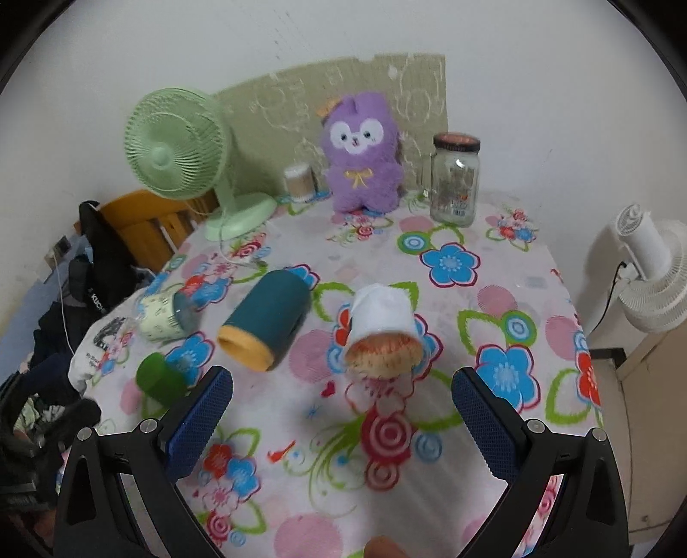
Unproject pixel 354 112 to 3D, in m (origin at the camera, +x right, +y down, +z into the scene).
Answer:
(0.022, -0.320, 0.386)

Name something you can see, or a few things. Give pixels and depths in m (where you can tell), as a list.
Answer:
- green cup [160, 380]: 0.229 m
- white fan [649, 275]
- white paper cup [381, 326]: 0.199 m
- pale patterned cup [165, 316]: 0.281 m

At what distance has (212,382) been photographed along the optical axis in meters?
0.094

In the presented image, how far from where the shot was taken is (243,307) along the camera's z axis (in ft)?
0.875

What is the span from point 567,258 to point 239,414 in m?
0.788

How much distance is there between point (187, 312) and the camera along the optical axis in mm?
319

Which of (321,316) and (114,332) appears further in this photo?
(114,332)

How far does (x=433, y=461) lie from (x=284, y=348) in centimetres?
19.6

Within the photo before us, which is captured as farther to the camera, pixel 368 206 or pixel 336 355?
pixel 368 206

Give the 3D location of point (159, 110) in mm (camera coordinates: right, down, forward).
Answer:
(-282, -286, 262)

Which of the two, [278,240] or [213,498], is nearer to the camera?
[213,498]

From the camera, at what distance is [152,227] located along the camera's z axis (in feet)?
2.313

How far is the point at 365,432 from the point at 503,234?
14.37 inches

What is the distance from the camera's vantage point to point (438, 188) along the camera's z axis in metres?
0.368

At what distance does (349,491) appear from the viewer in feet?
0.574

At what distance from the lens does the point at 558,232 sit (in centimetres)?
47.4

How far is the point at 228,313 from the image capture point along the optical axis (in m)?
0.342

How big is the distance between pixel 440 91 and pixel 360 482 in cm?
57.5
